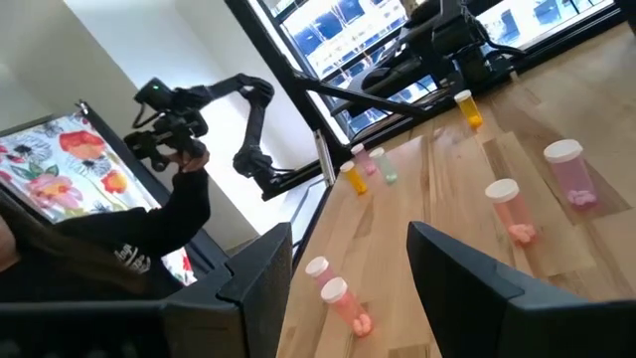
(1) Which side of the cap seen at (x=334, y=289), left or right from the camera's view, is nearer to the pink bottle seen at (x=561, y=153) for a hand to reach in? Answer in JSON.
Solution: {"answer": "right"}
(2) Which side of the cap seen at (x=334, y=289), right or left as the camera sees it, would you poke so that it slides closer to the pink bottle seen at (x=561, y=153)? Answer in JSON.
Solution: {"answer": "left"}
